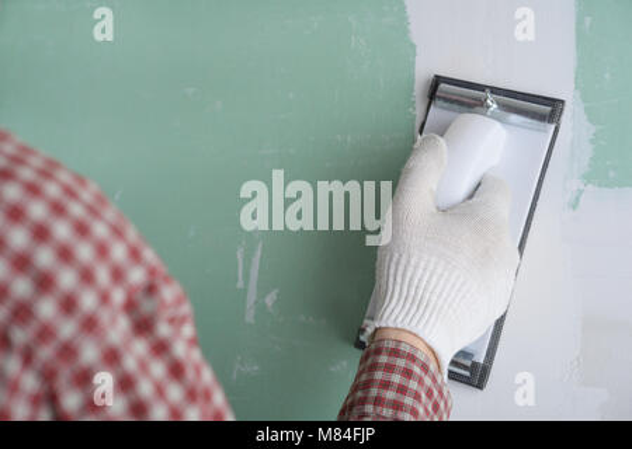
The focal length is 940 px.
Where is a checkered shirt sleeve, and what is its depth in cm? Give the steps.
Pixel: (396, 386)
Opposite edges: (351, 385), (447, 389)
Span in the image = √((447 − 351)² + (389 − 385)²) = 96 px
True span ≈ 6.9 cm
Depth = focal length × true span ÷ span in the image = 940 × 6.9 ÷ 96 = 67.6 cm
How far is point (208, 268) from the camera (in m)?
0.793
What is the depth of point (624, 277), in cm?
75.4
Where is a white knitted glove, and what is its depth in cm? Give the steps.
Pixel: (444, 258)
Opposite edges: (441, 138), (444, 373)
Span in the image = √((444 − 441)² + (373 − 138)²) = 235 px
True span ≈ 18.2 cm
Depth = focal length × true span ÷ span in the image = 940 × 18.2 ÷ 235 = 72.8 cm
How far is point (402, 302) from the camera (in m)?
0.713
